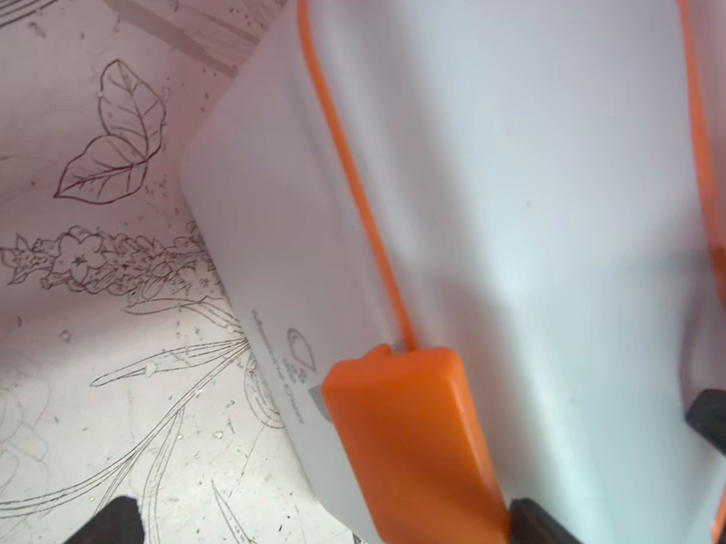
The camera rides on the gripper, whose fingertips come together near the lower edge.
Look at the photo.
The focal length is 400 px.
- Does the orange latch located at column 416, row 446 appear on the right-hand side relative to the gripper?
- yes
